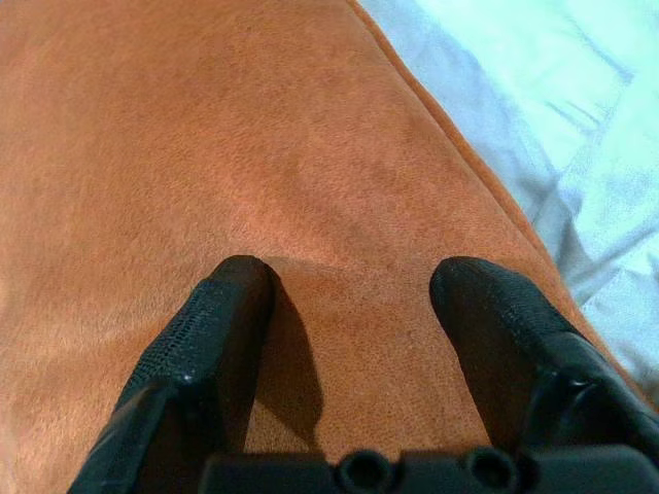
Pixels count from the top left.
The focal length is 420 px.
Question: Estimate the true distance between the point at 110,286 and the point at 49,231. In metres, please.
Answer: 0.029 meters

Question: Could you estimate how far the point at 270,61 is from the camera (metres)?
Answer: 0.128 meters

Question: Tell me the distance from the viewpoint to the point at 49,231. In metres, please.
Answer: 0.119 meters

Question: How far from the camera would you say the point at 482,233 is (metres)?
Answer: 0.111 meters

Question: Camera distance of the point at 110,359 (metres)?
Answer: 0.102 meters

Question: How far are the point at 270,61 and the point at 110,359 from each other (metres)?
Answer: 0.096 meters

